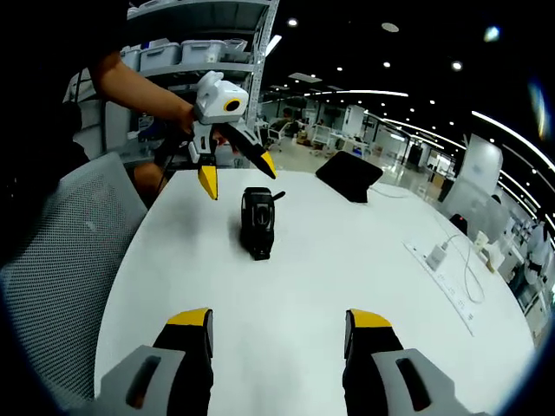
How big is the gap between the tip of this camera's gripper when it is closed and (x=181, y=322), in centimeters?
7.4

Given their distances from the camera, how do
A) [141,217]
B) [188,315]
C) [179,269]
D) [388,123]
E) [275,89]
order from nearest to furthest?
[188,315], [179,269], [141,217], [388,123], [275,89]

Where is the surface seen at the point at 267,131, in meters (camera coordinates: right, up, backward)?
(-0.304, 2.227, -4.170)

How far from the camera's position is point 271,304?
0.213m

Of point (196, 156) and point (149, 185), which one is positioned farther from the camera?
point (149, 185)

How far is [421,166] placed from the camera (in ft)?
13.797

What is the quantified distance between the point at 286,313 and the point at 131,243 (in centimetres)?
28.1

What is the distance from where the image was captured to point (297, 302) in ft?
0.725

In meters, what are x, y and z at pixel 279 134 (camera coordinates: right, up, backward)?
(-0.003, 2.200, -4.323)

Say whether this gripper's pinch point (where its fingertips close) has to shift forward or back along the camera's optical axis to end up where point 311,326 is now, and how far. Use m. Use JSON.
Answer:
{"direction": "forward", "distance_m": 0.068}

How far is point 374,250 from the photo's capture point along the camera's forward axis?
342 millimetres

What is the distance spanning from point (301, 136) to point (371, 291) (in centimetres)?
545.1

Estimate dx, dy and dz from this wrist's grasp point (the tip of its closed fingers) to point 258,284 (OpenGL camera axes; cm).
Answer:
(-3.2, -2.4, -11.1)

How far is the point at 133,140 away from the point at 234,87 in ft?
3.939

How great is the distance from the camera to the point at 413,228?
1.529ft

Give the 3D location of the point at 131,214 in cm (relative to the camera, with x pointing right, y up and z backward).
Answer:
(-31.0, 1.4, -29.2)

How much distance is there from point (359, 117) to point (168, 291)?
6.121m

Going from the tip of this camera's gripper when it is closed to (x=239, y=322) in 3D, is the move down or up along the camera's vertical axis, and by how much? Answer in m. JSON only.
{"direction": "down", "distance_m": 0.055}

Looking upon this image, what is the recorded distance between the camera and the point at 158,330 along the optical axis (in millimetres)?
146

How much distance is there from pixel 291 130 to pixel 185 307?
225.17 inches

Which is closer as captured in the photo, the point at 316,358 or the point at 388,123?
the point at 316,358

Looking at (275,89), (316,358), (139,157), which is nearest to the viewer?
(316,358)

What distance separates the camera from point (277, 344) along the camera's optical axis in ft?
0.554

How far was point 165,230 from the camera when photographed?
0.955 ft

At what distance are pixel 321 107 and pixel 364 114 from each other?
4.630 feet

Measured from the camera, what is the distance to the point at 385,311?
0.711ft
